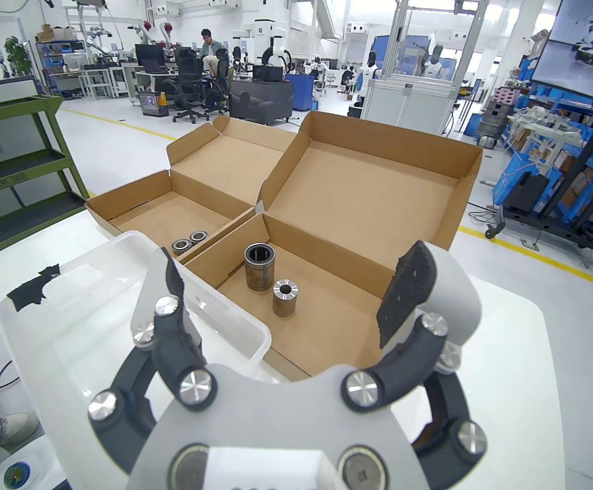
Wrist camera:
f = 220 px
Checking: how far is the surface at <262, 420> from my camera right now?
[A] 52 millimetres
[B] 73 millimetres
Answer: [A]
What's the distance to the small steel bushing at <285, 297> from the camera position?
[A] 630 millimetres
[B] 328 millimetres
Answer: [B]
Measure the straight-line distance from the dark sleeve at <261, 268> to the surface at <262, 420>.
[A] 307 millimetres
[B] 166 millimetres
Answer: [A]
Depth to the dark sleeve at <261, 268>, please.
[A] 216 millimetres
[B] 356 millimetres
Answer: [B]
